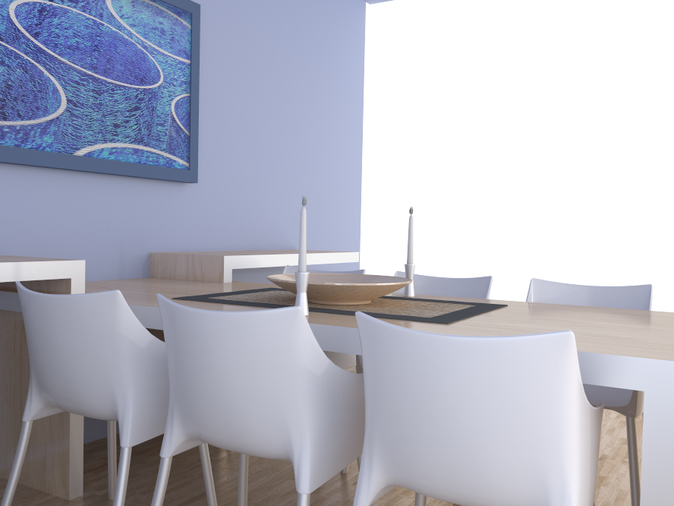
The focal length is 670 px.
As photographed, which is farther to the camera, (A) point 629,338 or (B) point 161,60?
(B) point 161,60

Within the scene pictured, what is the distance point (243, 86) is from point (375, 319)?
109 inches

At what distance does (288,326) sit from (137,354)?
0.57 metres

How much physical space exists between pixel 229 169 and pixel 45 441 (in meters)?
1.83

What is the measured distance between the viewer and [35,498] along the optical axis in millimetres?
2339

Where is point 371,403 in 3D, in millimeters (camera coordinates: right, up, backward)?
(73, -318, -1420)

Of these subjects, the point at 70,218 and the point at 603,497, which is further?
the point at 70,218

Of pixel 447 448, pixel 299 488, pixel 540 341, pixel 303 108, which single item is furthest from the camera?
pixel 303 108

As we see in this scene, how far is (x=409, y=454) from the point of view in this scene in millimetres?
1364

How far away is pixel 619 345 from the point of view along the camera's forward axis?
1.52 meters

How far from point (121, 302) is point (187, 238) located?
1.72 metres

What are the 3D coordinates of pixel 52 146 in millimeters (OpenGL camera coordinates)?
(-1141, 428, -2679)

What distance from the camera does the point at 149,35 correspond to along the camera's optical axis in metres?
3.11

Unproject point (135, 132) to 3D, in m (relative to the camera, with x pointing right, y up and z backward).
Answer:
(-0.92, 0.55, -3.06)

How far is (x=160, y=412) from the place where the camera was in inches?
75.1

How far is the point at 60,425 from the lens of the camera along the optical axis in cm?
235

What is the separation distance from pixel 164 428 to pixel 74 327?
389 millimetres

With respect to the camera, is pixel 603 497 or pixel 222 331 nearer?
pixel 222 331

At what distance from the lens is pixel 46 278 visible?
2227 millimetres

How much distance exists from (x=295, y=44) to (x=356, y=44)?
0.83 meters

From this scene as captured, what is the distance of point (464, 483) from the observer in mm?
1313

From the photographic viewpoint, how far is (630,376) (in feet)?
4.52

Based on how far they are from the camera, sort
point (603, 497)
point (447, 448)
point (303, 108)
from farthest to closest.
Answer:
point (303, 108)
point (603, 497)
point (447, 448)
